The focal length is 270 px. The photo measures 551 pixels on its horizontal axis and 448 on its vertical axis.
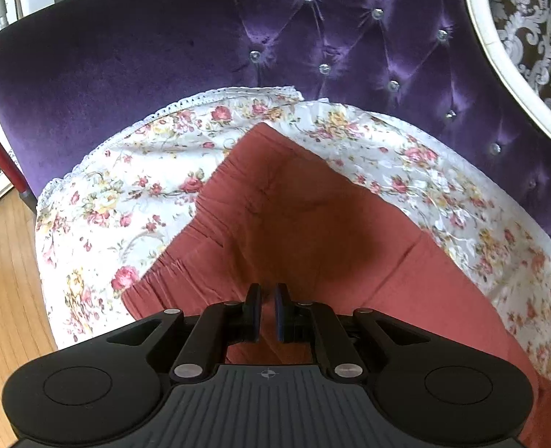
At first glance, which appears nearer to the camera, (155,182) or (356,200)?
(356,200)

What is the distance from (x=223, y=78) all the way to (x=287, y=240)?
0.287 metres

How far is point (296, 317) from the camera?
9.6 centimetres

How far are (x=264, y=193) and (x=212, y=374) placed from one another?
0.471 feet

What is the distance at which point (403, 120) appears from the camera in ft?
1.190

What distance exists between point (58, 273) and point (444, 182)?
0.459 meters

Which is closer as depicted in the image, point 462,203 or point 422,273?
point 422,273

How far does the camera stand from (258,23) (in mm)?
310

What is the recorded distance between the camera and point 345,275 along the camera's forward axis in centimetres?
15.3

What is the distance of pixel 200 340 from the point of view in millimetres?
72

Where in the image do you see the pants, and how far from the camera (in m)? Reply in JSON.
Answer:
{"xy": [306, 218], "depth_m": 0.169}

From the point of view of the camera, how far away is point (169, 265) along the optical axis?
18.6 centimetres

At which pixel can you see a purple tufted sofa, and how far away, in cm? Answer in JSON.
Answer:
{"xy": [124, 58], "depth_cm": 23.0}

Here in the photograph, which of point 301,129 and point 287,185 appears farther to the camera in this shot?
point 301,129

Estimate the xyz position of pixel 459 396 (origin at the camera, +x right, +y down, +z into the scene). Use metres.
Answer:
(0.043, 0.040, 0.043)

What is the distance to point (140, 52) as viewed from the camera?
0.241 m

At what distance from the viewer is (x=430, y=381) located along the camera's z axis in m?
0.050

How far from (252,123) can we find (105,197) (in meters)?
0.180

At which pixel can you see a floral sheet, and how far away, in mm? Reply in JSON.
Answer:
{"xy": [124, 189], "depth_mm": 233}

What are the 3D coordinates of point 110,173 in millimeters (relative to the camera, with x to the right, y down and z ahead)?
(-170, -54, 242)
